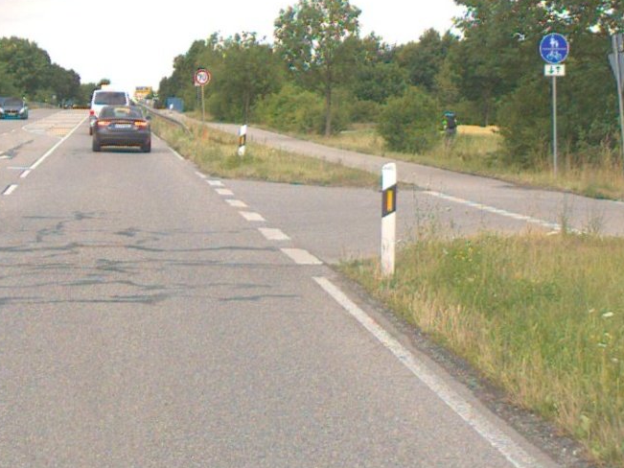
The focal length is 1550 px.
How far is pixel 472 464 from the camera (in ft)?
22.9

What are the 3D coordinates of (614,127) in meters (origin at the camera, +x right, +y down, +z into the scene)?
(6.41, -2.18, 33.70)

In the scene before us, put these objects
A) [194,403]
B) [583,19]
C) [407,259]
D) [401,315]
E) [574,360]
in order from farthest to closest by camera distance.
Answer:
[583,19]
[407,259]
[401,315]
[574,360]
[194,403]

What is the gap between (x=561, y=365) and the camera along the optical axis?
8.79 meters

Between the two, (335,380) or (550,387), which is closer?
(550,387)

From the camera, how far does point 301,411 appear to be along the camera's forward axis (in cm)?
811

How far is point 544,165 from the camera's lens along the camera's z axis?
36.4 metres

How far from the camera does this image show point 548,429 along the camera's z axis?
7.79 m

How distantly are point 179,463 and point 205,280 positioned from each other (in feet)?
23.3

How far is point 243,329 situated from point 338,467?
13.7ft

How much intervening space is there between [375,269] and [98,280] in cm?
256

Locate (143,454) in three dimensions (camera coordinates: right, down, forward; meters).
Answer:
(-0.75, 0.93, 6.91)

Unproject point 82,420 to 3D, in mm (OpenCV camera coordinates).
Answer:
(-1133, 882, 7669)

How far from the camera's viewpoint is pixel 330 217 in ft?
72.2

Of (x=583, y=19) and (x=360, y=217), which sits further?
(x=583, y=19)

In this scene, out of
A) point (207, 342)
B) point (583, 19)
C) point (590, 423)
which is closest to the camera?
point (590, 423)

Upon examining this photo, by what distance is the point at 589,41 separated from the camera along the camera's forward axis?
35.7 m

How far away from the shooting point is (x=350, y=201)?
25302mm

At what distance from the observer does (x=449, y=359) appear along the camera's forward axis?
983cm

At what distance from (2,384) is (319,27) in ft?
202

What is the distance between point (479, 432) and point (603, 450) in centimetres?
74

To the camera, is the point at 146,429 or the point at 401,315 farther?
the point at 401,315

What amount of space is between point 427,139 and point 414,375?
41.7 meters
